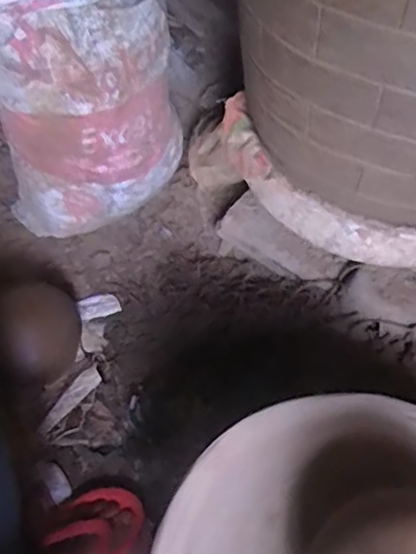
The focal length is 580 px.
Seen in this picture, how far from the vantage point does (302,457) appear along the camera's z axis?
487 millimetres

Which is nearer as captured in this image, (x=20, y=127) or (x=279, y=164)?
(x=279, y=164)

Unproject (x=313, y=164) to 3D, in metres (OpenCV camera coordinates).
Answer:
(0.115, -0.123, 0.660)

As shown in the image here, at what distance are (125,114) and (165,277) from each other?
263 mm

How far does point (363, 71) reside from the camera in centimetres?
53.7

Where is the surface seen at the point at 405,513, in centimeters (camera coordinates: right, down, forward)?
(12.8, 15.4, 37.8)

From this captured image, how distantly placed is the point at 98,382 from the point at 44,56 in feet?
1.457

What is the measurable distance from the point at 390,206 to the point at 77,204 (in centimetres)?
50.9

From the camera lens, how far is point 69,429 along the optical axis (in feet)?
2.613

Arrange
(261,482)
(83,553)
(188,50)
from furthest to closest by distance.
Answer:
(188,50)
(83,553)
(261,482)

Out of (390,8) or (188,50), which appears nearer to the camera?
(390,8)

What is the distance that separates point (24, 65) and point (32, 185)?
9.38 inches

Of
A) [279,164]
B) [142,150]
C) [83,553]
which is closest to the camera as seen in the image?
[83,553]

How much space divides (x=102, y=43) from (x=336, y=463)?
0.600 meters

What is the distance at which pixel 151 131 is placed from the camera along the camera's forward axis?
35.68 inches

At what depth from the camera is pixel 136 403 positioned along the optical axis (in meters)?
0.786

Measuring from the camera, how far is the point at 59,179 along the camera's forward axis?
91.7 centimetres

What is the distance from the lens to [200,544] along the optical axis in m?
0.437

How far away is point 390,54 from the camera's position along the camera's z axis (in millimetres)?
507

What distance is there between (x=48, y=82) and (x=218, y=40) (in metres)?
0.570

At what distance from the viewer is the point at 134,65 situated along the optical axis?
820 millimetres

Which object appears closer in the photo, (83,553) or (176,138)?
(83,553)

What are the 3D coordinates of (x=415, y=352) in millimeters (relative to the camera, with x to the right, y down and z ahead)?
(266, 99, 759)
